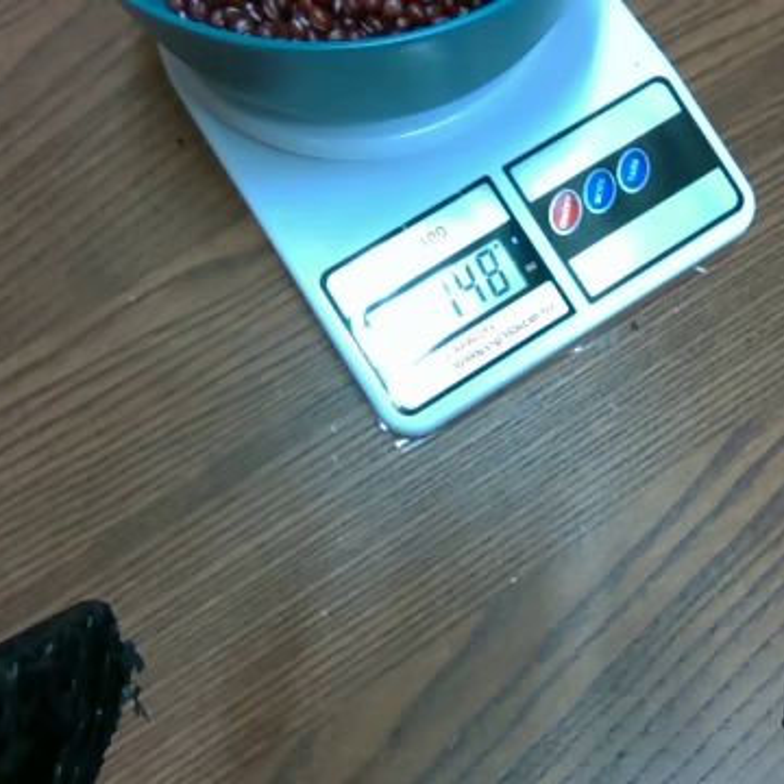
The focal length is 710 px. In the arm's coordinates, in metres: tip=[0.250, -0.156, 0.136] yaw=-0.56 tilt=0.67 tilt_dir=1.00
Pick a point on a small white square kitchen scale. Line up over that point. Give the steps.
Small white square kitchen scale: at (478, 221)
Spot straight below the gripper: (465, 586)
Gap right in the picture ≈ 0.002 m
Gap up in the picture ≈ 0.121 m
Picture right, in the arm's axes = (cos(yaw), sin(yaw)) = (cos(-0.56), sin(-0.56)) = (0.847, -0.531)
Picture up, in the arm's axes = (-sin(yaw), cos(yaw)) = (0.531, 0.847)
Move = gap right · picture right + gap up · picture up = 0.002 · (0.847, -0.531) + 0.121 · (0.531, 0.847) = (0.066, 0.101) m
New position = tip + move = (0.250, -0.156) + (0.066, 0.101) = (0.316, -0.055) m
Length of the move = √(0.066² + 0.101²) = 0.121 m
Lined up already (within 0.02 m)? 0.121 ≥ 0.02, so no
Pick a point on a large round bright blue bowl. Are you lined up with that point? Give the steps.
Large round bright blue bowl: at (380, 77)
Spot straight below the gripper: (465, 586)
Gap right in the picture ≈ -0.023 m
Gap up in the picture ≈ 0.127 m
Picture right, in the arm's axes = (cos(yaw), sin(yaw)) = (cos(-0.56), sin(-0.56)) = (0.847, -0.531)
Picture up, in the arm's axes = (-sin(yaw), cos(yaw)) = (0.531, 0.847)
Move = gap right · picture right + gap up · picture up = -0.023 · (0.847, -0.531) + 0.127 · (0.531, 0.847) = (0.048, 0.120) m
New position = tip + move = (0.250, -0.156) + (0.048, 0.120) = (0.298, -0.036) m
Length of the move = √(0.048² + 0.120²) = 0.129 m
Lined up (within 0.02 m)? 0.129 ≥ 0.02, so no
